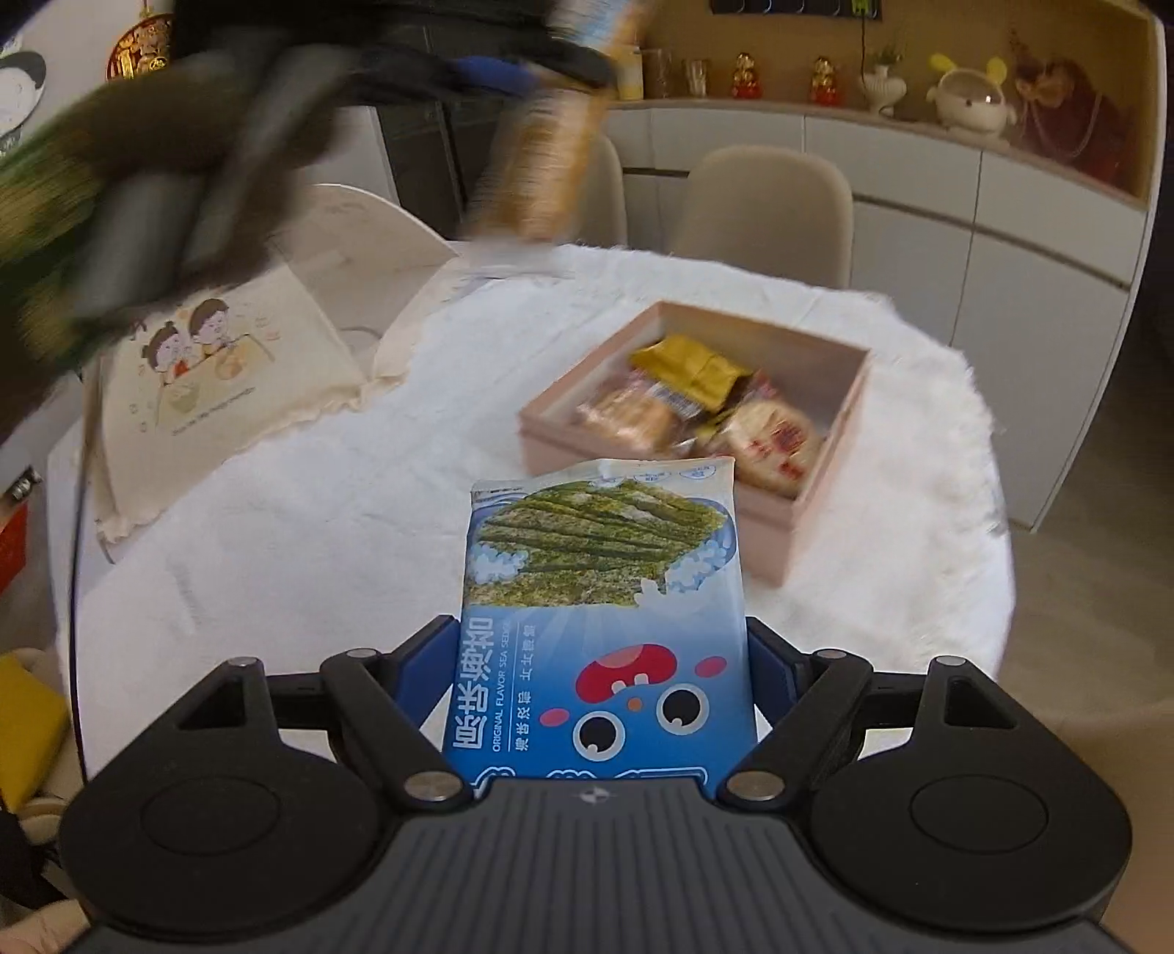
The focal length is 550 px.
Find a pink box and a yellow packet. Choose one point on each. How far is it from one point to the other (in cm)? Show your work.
Pink box: at (817, 372), depth ≈ 41.6 cm
Yellow packet: at (679, 362), depth ≈ 41.6 cm
Offset across the image ≈ 11.7 cm
Depth offset = 41.6 - 41.6 = 0.0 cm
Distance = √(offset across the image² + depth offset²) = √(11.7² + 0.0²) = 11.7 cm
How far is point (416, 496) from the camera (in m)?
0.419
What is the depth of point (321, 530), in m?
0.405
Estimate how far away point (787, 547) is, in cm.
29.6
